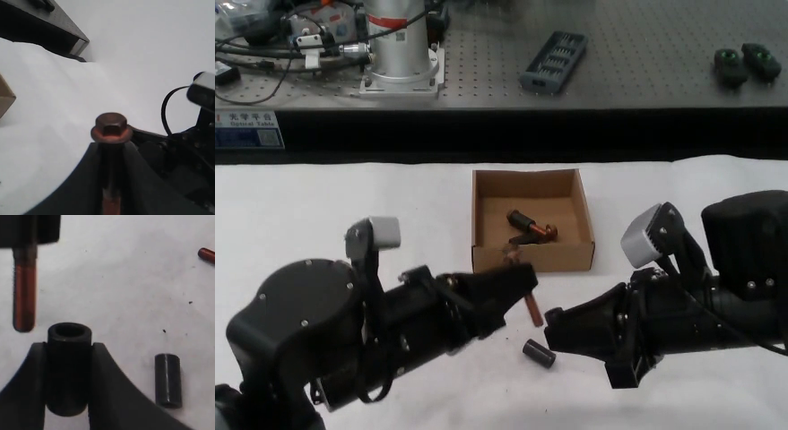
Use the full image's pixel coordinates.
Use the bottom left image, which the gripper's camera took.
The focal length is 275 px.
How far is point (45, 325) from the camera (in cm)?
27.7
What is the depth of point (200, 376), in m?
0.201
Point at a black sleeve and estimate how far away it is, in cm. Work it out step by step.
Position in the image: (69, 371)
Opposite edges: (67, 416), (69, 323)
Size in pixels = sqrt((69 - 67)^2 + (416 - 323)^2) = 93 px
Physical size ≈ 3.6 cm
Distance from the camera = focal length * physical size / size in pixels = 275 * 3.6 / 93 = 10.6 cm
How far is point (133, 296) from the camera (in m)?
0.261
